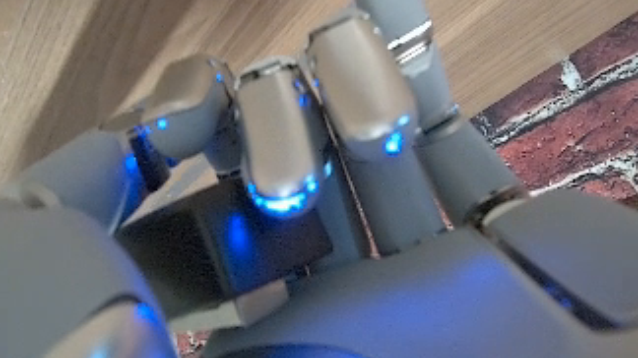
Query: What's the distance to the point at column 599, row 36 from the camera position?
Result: approximately 420 millimetres
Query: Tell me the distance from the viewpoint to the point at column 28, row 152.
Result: approximately 262 millimetres
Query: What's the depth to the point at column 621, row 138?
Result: approximately 419 millimetres
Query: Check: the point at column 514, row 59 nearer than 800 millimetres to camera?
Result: yes
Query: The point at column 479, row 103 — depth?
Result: approximately 457 millimetres
